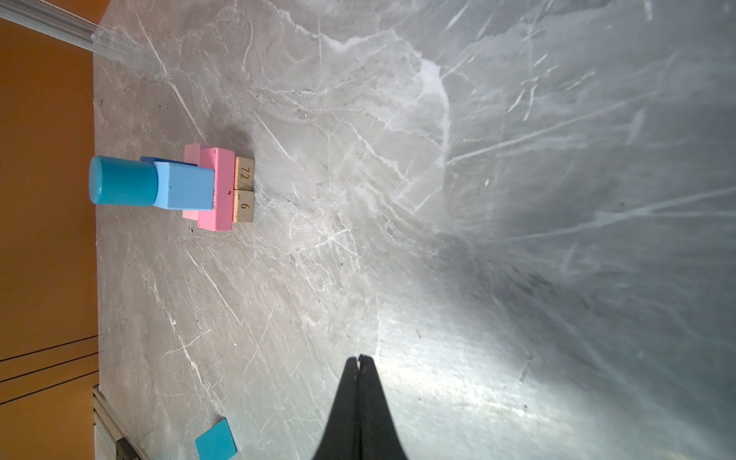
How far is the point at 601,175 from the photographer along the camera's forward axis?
95 mm

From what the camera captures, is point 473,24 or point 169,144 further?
point 169,144

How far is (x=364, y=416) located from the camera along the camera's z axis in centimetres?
6.6

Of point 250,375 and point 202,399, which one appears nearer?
point 250,375

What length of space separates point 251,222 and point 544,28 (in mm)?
217

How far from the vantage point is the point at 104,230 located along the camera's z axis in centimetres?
50.8

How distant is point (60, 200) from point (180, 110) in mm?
447

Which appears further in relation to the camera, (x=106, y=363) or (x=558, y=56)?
(x=106, y=363)

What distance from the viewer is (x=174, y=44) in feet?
1.019

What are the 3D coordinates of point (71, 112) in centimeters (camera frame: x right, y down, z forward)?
(-59.3, -21.4, 53.0)

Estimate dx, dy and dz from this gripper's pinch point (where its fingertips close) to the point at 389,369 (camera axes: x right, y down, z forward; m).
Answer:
(0.018, 0.027, 0.052)

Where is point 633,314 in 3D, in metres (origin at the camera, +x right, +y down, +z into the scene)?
(0.096, 0.030, 0.091)

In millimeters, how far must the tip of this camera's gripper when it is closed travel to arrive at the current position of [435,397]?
63

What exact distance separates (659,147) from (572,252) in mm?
42

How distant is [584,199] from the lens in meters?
0.098

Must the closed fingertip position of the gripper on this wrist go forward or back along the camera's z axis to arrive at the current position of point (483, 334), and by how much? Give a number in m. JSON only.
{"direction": "forward", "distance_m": 0.024}

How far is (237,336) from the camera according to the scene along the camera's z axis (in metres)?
0.234

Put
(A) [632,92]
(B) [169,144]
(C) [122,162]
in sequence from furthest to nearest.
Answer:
(B) [169,144] → (C) [122,162] → (A) [632,92]

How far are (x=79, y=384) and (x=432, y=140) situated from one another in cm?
84.6

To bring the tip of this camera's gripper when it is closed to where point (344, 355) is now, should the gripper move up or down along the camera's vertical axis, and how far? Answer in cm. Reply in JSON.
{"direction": "down", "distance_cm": 2.8}

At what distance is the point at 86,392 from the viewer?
0.561 meters

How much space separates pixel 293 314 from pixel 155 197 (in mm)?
125

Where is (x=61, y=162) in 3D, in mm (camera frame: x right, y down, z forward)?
(-596, -114, 515)

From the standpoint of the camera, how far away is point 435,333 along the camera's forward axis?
13.1cm

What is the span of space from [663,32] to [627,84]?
0.016 metres

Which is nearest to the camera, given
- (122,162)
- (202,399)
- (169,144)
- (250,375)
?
(122,162)

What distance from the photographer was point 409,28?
138 mm
